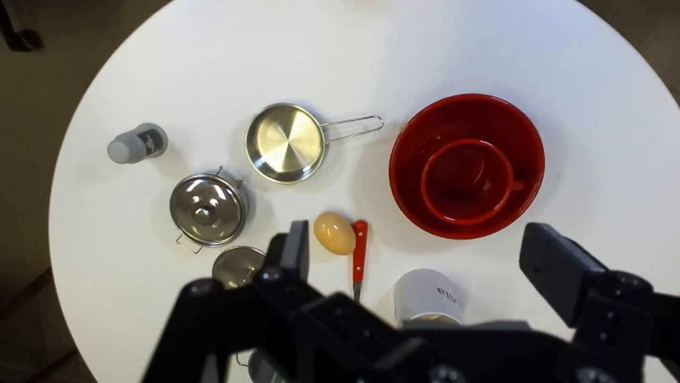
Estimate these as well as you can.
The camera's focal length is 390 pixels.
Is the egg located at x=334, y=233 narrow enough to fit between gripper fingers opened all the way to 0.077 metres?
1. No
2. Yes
2.
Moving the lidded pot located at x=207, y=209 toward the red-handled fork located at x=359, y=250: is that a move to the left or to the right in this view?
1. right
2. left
1.
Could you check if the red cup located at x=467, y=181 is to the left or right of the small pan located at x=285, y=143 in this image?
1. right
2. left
1.
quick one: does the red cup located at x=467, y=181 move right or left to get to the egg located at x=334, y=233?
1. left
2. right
1.
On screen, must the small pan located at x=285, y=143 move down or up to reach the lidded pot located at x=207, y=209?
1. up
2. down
2.
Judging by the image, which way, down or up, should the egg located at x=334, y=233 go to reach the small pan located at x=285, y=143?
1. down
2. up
2.
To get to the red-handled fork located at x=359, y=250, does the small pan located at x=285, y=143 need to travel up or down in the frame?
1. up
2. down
2.
